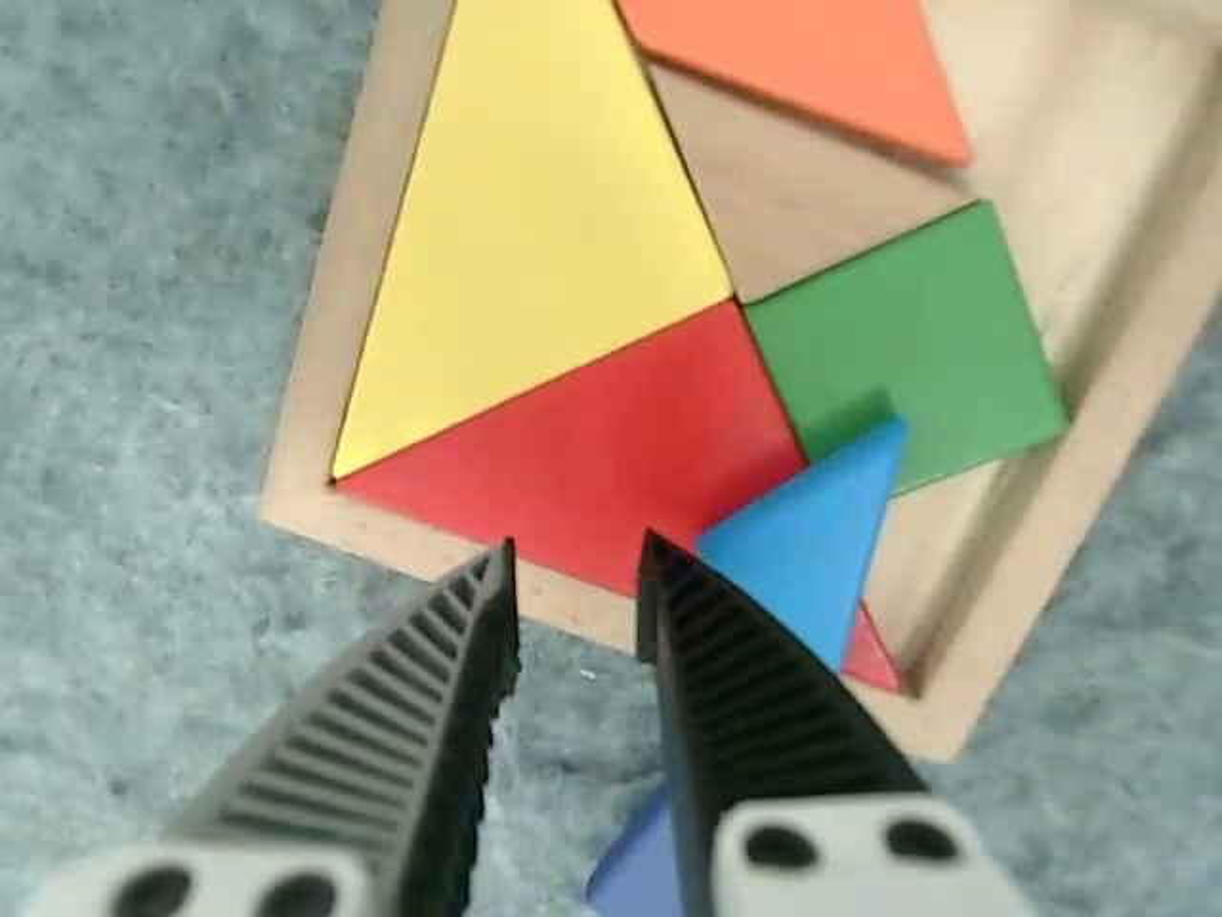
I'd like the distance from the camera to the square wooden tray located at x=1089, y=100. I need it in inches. 4.7 inches
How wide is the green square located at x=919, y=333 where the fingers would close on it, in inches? 1.4 inches
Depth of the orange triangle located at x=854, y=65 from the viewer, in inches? 4.5 inches
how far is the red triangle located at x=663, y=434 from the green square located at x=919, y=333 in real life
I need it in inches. 1.5 inches
